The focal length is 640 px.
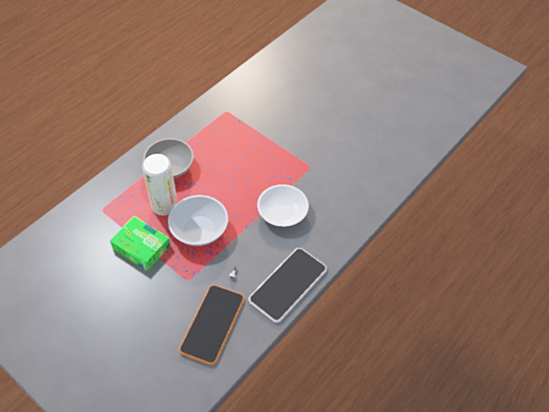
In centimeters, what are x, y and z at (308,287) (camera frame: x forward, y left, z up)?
(119.5, -6.3, -15.0)

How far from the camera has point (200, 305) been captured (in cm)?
117.1

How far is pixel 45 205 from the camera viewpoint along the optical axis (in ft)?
7.840

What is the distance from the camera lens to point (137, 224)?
1244mm

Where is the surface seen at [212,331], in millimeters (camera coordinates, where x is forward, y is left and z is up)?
(1139, 110, -222)

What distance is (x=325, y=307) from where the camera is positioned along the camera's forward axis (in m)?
2.169

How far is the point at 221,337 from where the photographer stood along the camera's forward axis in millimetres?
1133

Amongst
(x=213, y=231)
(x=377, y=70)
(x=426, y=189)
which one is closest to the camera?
(x=213, y=231)

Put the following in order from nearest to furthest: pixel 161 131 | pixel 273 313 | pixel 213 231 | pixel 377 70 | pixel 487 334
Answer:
1. pixel 273 313
2. pixel 213 231
3. pixel 161 131
4. pixel 377 70
5. pixel 487 334

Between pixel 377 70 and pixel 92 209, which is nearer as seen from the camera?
pixel 92 209

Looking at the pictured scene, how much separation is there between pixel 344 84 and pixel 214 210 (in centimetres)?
47.6

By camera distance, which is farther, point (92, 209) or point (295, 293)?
point (92, 209)

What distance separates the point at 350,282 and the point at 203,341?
1.164 m

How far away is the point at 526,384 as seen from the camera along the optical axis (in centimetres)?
202.7

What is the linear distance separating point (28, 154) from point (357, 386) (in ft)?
5.037

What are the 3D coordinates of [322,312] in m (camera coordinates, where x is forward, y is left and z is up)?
(2.160, -0.159, -0.355)

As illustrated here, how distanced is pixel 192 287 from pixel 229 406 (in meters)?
0.896

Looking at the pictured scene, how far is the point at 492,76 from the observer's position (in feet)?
5.075

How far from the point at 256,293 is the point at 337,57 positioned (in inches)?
26.71

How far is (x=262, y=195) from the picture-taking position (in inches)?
51.02

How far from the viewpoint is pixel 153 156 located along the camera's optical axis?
1207 millimetres

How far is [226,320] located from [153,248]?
200mm

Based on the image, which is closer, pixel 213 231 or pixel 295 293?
pixel 295 293
